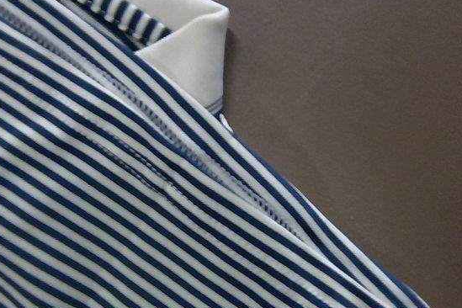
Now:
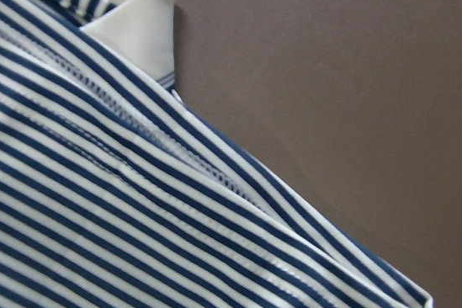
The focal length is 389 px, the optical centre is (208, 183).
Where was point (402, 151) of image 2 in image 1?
[438, 182]
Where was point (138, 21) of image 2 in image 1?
[191, 46]
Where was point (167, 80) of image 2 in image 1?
[216, 106]
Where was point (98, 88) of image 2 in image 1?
[150, 112]
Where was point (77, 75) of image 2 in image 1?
[132, 98]
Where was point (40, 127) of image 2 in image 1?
[95, 145]
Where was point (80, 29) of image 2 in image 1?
[136, 54]
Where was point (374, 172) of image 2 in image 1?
[408, 201]
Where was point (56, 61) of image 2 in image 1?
[113, 84]
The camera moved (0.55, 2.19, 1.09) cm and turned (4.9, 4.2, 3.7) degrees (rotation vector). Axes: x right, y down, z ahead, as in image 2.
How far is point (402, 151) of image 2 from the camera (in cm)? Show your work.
In image 1: (438, 182)
Lens distortion: small
With the camera's turn undone = (438, 182) rotated by (-4.9, -4.2, -3.7) degrees = (402, 201)
Shift in y = 201 - 151 = 50 px
Pixels from centre = 201 - 183 = 18 px
Depth = (focal length * move down - pixels from centre * move ahead) / shift = (389 * 2.19 - 18 * 1.09) / 50 = (851.91 - 19.62) / 50 = 832.29 / 50 = 16.6 cm
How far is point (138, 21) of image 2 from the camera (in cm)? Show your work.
In image 1: (191, 46)
Lens distortion: small
With the camera's turn undone = (191, 46) rotated by (-4.9, -4.2, -3.7) degrees = (155, 84)
Shift in y = 84 - 21 = 63 px
Pixels from centre = 84 - 183 = -99 px
Depth = (focal length * move down - pixels from centre * move ahead) / shift = (389 * 2.19 - (-99) * 1.09) / 63 = (851.91 - (-107.91)) / 63 = 959.82 / 63 = 15.2 cm
